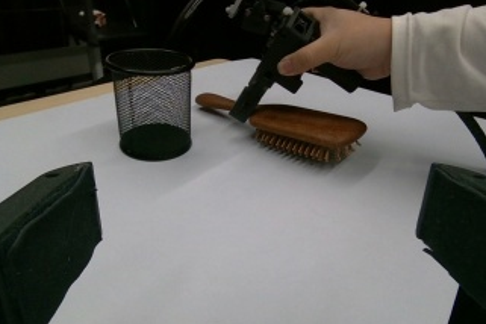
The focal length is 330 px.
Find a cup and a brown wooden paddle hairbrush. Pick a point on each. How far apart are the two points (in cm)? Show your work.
Cup: at (156, 73), depth ≈ 30.7 cm
Brown wooden paddle hairbrush: at (308, 132), depth ≈ 36.7 cm
Gap across the image ≈ 16.1 cm
Depth gap = 36.7 - 30.7 = 6.0 cm
Straight-line distance = √(gap across the image² + depth gap²) = √(16.1² + 6.0²) = 17.2 cm
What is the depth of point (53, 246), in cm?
7.1
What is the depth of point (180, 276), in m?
0.236
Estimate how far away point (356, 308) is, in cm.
22.5
